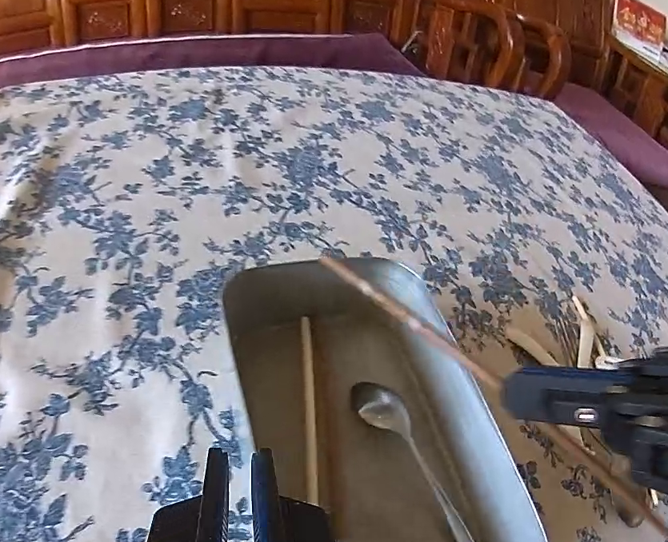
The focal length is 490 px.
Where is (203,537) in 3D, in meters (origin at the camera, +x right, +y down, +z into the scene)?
(-0.022, 0.048, 0.077)

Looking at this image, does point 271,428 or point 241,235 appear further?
point 241,235

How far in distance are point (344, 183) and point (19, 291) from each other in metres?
0.302

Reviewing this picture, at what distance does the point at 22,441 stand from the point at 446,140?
0.549 m

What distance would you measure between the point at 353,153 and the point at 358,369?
0.929 feet

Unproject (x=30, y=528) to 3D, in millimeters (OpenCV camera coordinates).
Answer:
(-152, 130, 190)

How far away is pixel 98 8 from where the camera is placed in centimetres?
105.7

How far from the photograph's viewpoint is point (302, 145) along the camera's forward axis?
51.3cm

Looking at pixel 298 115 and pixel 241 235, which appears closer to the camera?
pixel 241 235

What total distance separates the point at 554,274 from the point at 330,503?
30.7 cm

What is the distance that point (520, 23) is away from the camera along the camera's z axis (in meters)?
0.839

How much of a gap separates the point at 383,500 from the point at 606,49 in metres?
1.804

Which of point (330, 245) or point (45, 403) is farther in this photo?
point (330, 245)

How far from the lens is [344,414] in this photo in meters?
0.280

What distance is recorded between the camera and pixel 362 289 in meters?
0.306

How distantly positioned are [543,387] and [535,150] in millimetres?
552

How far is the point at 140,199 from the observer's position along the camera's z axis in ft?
1.301

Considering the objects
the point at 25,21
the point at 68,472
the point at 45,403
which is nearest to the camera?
the point at 68,472

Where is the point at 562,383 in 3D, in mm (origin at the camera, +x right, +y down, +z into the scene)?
(87, 38, 167)

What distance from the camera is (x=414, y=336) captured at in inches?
12.11

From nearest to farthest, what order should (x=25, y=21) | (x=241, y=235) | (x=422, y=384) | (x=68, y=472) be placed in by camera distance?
(x=68, y=472) < (x=422, y=384) < (x=241, y=235) < (x=25, y=21)

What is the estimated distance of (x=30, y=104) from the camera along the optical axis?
0.533m

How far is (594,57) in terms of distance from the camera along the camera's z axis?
4.855 ft
